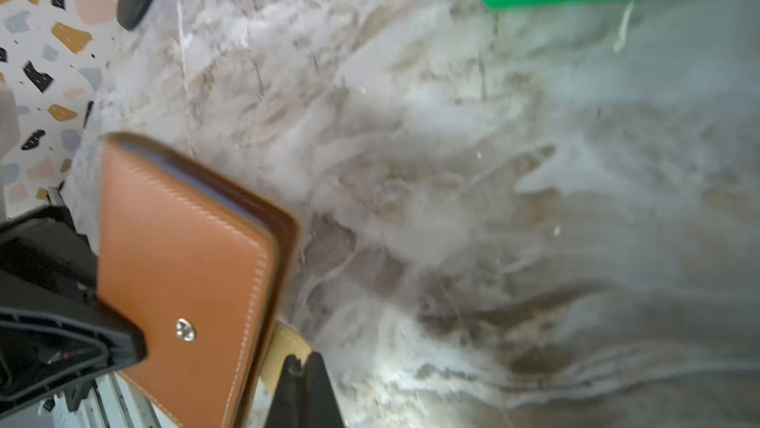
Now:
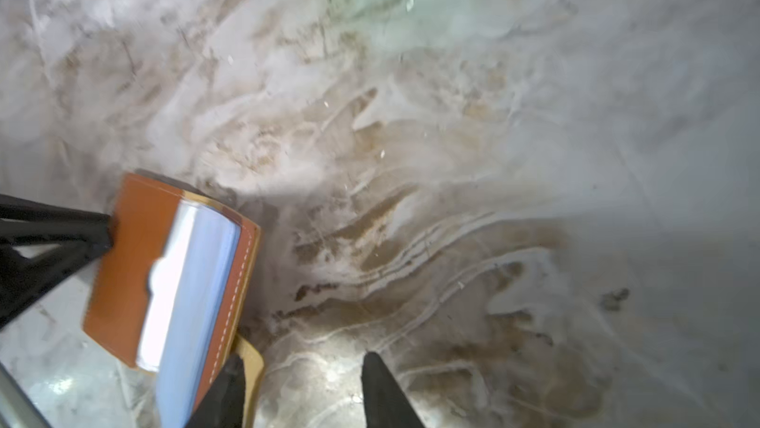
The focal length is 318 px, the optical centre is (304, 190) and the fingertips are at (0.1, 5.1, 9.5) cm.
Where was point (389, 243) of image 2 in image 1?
[557, 349]
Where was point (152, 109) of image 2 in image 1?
[275, 132]
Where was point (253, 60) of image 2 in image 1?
[390, 93]
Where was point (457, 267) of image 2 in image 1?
[672, 416]
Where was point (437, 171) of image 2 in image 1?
[647, 272]
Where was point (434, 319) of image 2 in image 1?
out of view
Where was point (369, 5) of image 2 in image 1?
[553, 41]
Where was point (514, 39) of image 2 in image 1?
out of view
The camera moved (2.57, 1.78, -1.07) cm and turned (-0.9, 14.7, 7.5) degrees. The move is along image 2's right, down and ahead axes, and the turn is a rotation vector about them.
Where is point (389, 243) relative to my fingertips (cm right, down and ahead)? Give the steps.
Match in image 1: (557, 349)
Lens distortion: small
Without the rotation = (557, 349) rotated by (0.9, -14.7, -7.5) degrees = (458, 295)
Parallax in x = 458 - 389 = 69 px
Pixels from centre = 458 - 304 = 154 px
Depth = (focal length * move right - pixels from centre * move ahead) / parallax = (318 * 2.57 - 154 * (-1.07)) / 69 = (817.26 - (-164.78)) / 69 = 982.04 / 69 = 14.2 cm
Right of the camera ~ 3.8 cm
Down from the camera ~ 2.2 cm
From the fingertips = (right, down, depth) - fingertips = (3.8, 2.2, 14.2) - (0.1, 5.1, 9.5) = (3.7, -2.9, 4.7) cm
Is that point where the fingertips would close? no
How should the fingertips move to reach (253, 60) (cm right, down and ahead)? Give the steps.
Match in image 1: (390, 93)
Lens distortion: small
Without the rotation = (390, 93) rotated by (0.9, -14.7, -7.5) degrees = (294, 86)
Parallax in x = 294 - 253 = 41 px
Pixels from centre = 294 - 304 = -10 px
Depth = (focal length * move right - pixels from centre * move ahead) / parallax = (318 * 2.57 - (-10) * (-1.07)) / 41 = (817.26 - 10.7) / 41 = 806.56 / 41 = 19.7 cm
Right of the camera ~ -3.1 cm
Down from the camera ~ -7.5 cm
From the fingertips = (right, down, depth) - fingertips = (-3.1, -7.5, 19.7) - (0.1, 5.1, 9.5) = (-3.2, -12.6, 10.2) cm
Is that point where the fingertips would close? no
